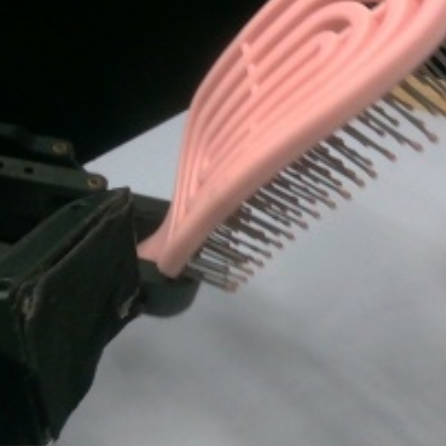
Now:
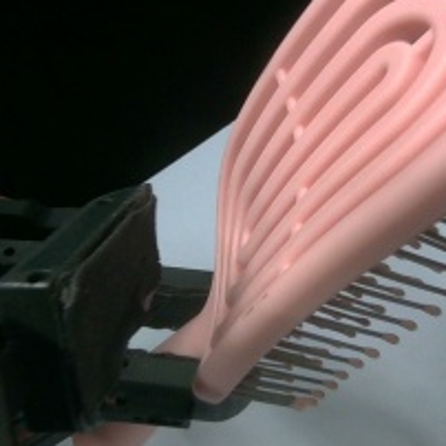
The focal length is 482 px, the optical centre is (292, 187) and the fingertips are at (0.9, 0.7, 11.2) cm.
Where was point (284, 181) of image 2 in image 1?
[240, 121]
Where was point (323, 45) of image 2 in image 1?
[279, 28]
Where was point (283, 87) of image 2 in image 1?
[246, 55]
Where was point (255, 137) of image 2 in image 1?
[220, 91]
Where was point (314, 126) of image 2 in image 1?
[266, 85]
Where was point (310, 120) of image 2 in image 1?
[263, 80]
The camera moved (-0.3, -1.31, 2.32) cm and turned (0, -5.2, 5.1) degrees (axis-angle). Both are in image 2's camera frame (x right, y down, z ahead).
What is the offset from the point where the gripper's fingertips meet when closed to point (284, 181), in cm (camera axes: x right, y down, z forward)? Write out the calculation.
Match in image 1: (240, 121)
Lens distortion: small
Corrected for the turn = (240, 121) rotated by (0, 5.2, -5.1) degrees = (278, 124)
Shift in y = 124 - 181 = -57 px
Pixels from centre = 124 - 187 = -63 px
Depth = (focal length * move down - pixels from centre * move ahead) / shift = (482 * (-1.31) - (-63) * 2.32) / (-57) = (-631.42 - (-146.16)) / (-57) = -485.26 / (-57) = 8.5 cm
Right of the camera = (x - centre x) * depth / focal length = (284 - 292) * 8.5 / 482 = -0.1 cm
Down from the camera = (y - centre y) * depth / focal length = (181 - 187) * 8.5 / 482 = -0.1 cm
From the fingertips = (right, down, depth) - fingertips = (-0.1, -0.1, 8.5) - (0.9, 0.7, 11.2) = (-1.0, -0.8, -2.7) cm
If I closed now, would that point be between the fingertips? maybe
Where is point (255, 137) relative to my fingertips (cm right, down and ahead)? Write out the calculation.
Match in image 1: (220, 91)
Lens distortion: small
Corrected for the turn = (220, 91) rotated by (0, 5.2, -5.1) degrees = (256, 97)
Shift in y = 97 - 137 = -40 px
Pixels from centre = 97 - 187 = -90 px
Depth = (focal length * move down - pixels from centre * move ahead) / shift = (482 * (-1.31) - (-90) * 2.32) / (-40) = (-631.42 - (-208.8)) / (-40) = -422.62 / (-40) = 10.6 cm
Right of the camera = (x - centre x) * depth / focal length = (255 - 292) * 10.6 / 482 = -0.8 cm
Down from the camera = (y - centre y) * depth / focal length = (137 - 187) * 10.6 / 482 = -1.1 cm
From the fingertips = (right, down, depth) - fingertips = (-0.8, -1.1, 10.6) - (0.9, 0.7, 11.2) = (-1.7, -1.8, -0.6) cm
If I closed now, would that point be between the fingertips? no
